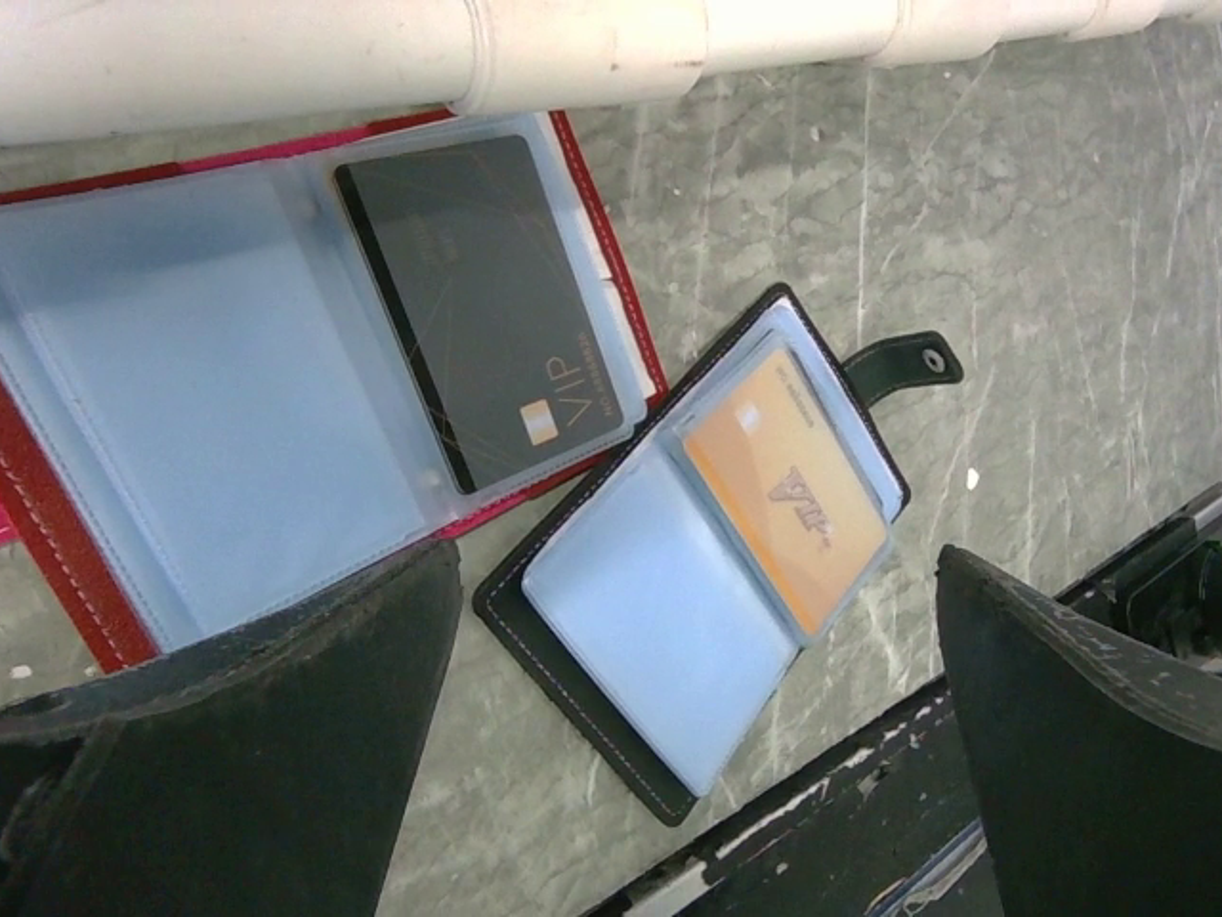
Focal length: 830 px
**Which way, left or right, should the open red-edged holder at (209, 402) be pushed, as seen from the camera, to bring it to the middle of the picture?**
right

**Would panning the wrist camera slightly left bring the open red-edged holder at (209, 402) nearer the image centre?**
yes

